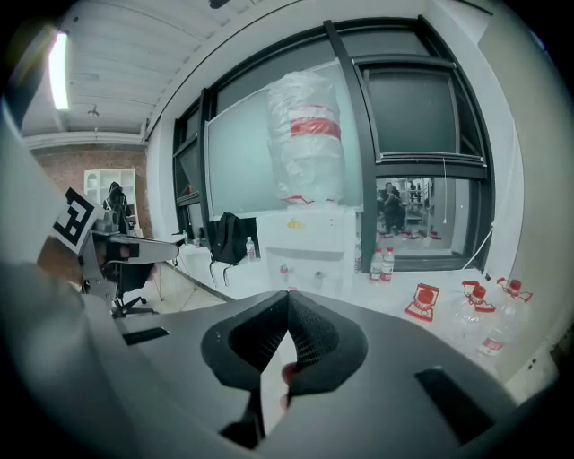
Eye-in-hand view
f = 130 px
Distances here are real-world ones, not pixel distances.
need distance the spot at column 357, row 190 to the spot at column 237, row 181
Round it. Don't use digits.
One hundred eight centimetres
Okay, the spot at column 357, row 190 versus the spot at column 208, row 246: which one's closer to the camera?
The spot at column 357, row 190
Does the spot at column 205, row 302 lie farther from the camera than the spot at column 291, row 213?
Yep
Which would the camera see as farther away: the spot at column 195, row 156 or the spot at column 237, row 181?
The spot at column 195, row 156
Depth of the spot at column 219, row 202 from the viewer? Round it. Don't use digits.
One hundred forty-five centimetres
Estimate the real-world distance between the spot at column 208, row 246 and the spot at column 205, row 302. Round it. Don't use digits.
Sixty-nine centimetres
